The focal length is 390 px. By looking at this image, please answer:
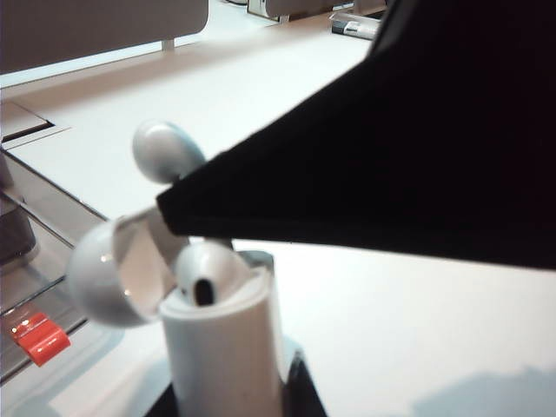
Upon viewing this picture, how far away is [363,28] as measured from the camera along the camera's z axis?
99.7 cm

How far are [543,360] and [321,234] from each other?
0.976ft

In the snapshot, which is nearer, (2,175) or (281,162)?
(281,162)

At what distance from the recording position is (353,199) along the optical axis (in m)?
0.079

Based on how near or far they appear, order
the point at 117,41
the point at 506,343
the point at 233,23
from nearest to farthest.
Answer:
the point at 506,343
the point at 117,41
the point at 233,23

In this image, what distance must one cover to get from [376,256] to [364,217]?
29.4 centimetres

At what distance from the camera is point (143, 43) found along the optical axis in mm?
681

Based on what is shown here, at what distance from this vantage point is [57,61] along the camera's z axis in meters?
0.568

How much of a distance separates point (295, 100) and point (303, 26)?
504mm

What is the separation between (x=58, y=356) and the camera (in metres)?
0.249

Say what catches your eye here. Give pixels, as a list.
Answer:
- earphone case (221, 347)

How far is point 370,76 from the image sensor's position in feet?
0.230

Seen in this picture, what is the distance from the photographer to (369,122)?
0.074 meters

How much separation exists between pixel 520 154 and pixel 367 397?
0.225 metres

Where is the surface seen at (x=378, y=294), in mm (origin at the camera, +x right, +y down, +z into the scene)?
(76, 69, 324)

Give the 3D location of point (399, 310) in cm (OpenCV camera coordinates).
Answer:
(9.0, 8.0, 31.2)

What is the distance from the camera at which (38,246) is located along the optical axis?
0.317 metres

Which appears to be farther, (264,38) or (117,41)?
(264,38)
